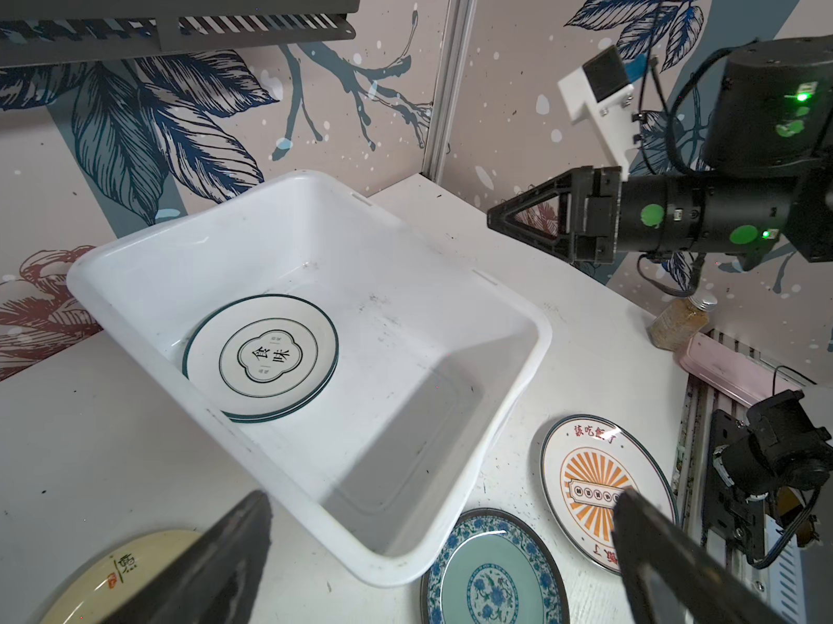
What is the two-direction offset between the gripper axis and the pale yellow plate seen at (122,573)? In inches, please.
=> left by 11.0 in, down by 9.8 in
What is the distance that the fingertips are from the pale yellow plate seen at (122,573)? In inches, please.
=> 15.4 in
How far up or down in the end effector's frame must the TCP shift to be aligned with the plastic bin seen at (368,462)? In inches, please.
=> down by 10.0 in
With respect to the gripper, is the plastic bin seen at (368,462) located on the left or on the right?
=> left
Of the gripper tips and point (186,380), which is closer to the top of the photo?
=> point (186,380)
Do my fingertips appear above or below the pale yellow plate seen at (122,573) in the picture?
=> above
